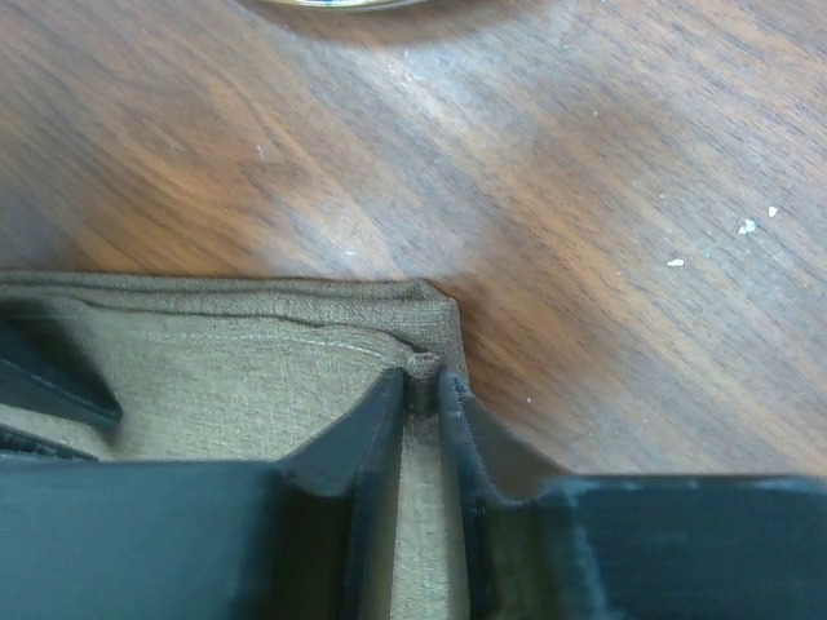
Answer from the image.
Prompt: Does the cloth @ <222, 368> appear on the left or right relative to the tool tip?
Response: It's left for the cloth @ <222, 368>.

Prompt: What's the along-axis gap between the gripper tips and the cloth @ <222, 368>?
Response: 0.025 m more.

